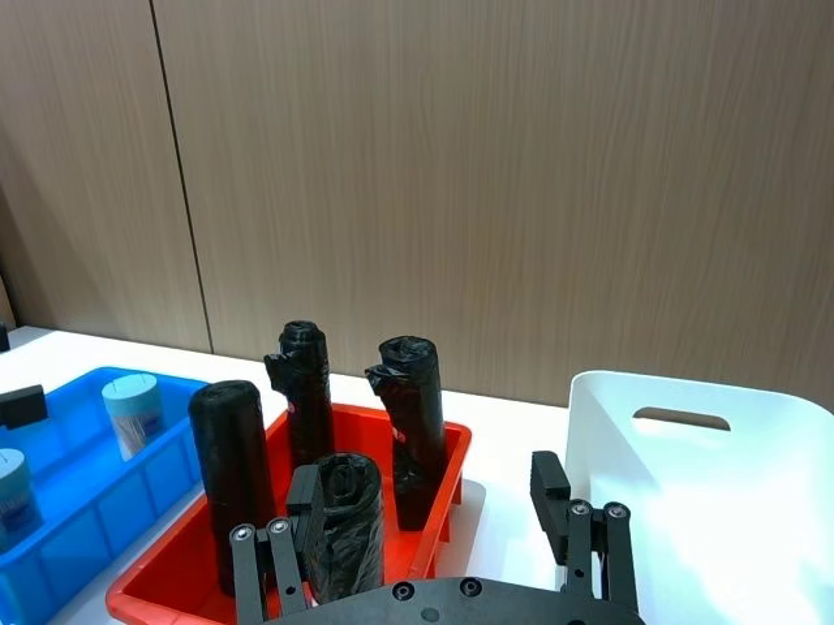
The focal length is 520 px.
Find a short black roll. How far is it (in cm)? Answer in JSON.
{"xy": [227, 419], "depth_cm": 32.5}
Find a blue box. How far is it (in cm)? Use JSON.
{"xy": [99, 500], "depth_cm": 38.4}
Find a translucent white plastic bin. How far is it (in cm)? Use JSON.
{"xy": [731, 507], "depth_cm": 45.0}
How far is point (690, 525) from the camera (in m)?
0.44
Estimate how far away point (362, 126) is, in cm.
58.0
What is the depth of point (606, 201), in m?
0.53
